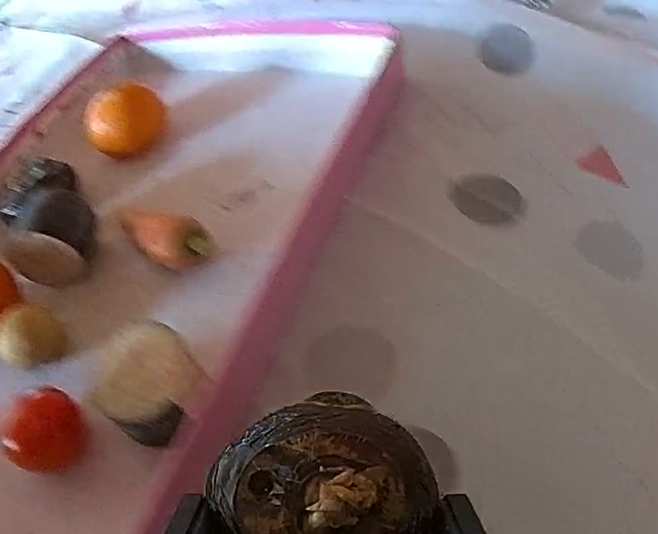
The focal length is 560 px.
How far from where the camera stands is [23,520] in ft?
0.520

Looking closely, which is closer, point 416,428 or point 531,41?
point 416,428

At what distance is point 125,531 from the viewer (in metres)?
0.153

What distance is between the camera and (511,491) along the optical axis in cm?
15.3

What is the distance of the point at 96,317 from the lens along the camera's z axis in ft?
0.691

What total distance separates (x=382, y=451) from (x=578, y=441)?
89mm

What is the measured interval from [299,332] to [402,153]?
10.2 centimetres

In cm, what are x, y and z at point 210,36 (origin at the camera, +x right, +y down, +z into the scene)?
(-6.9, -14.0, 31.3)

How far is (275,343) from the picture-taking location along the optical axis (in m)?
0.191

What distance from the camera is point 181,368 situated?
163mm

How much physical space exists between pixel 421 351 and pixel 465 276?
0.120 ft

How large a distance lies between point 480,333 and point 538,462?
50mm

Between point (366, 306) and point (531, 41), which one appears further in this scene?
point (531, 41)

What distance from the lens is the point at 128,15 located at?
43.4cm

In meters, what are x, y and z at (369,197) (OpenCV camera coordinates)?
(0.017, -0.029, 0.234)

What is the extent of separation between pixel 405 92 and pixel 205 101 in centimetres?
10.9

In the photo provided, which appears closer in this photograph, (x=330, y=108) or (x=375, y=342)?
(x=375, y=342)

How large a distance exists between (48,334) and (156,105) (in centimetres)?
13.2

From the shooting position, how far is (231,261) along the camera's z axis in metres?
0.218

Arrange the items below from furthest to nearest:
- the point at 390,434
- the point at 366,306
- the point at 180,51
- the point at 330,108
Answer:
the point at 180,51, the point at 330,108, the point at 366,306, the point at 390,434

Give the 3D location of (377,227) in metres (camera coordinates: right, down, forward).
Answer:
(0.019, -0.016, 0.223)

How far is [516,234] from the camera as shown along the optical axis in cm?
21.5

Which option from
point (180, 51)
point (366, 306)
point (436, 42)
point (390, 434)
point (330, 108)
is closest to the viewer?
point (390, 434)
